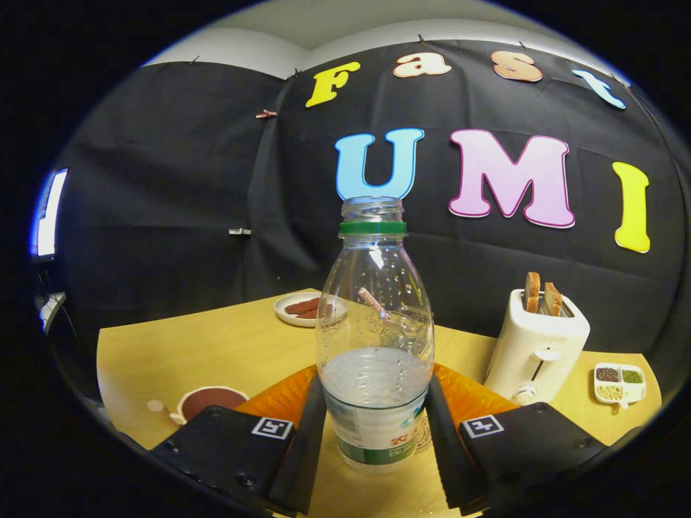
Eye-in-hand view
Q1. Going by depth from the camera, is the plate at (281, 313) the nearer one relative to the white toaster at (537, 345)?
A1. no

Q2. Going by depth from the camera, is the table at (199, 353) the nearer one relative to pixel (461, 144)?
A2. yes

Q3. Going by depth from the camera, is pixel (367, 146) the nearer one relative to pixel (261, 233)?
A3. yes

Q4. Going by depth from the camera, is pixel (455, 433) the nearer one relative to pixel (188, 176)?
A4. yes

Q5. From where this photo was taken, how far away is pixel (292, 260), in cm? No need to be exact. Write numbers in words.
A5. ninety-seven centimetres

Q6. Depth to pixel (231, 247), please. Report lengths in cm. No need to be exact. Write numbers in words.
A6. one hundred four centimetres

